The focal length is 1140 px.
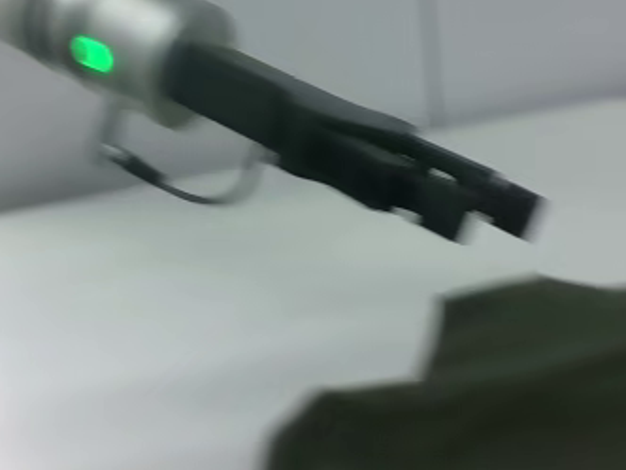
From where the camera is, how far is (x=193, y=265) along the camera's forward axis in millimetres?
716

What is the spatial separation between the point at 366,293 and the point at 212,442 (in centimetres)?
15.4

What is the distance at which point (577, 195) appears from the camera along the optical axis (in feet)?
2.473

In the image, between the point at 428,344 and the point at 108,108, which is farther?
the point at 108,108

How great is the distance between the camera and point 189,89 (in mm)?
473

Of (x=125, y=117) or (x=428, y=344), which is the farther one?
(x=125, y=117)

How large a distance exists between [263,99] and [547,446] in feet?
0.655

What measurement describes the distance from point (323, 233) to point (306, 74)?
16.1cm

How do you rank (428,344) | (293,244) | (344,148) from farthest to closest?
1. (293,244)
2. (428,344)
3. (344,148)

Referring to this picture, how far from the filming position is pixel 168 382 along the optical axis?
1.957 ft

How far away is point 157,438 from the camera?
1.809 ft

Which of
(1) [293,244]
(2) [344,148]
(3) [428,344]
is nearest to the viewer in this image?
(2) [344,148]

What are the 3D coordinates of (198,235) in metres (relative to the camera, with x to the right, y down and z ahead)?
(-0.076, 0.000, 0.756)

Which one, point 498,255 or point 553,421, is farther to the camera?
point 498,255

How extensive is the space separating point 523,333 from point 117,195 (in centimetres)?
35.3

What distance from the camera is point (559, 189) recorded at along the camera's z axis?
2.504 ft

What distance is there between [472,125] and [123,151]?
0.270 m

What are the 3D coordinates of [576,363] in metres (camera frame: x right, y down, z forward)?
(0.127, 0.062, 0.569)

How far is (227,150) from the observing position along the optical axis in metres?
0.859

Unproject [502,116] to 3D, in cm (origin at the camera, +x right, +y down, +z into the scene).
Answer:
(14.8, -9.3, 90.2)

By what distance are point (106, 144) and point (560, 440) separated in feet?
1.410

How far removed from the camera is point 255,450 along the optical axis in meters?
0.536

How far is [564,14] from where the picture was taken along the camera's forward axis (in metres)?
0.876
